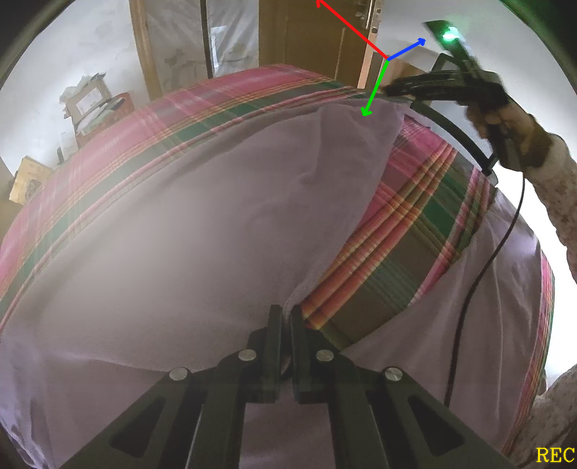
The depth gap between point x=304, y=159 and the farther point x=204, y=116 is 0.061 metres.
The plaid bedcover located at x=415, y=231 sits 0.170 metres from the camera.
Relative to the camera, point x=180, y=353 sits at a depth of 0.116 metres.
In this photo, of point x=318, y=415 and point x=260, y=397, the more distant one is point x=318, y=415.
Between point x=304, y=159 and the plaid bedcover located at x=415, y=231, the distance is 0.117 metres.
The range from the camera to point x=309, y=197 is 0.170 metres.
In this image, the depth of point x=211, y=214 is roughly 0.159 metres.
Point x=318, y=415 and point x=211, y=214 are 0.154 metres apart.
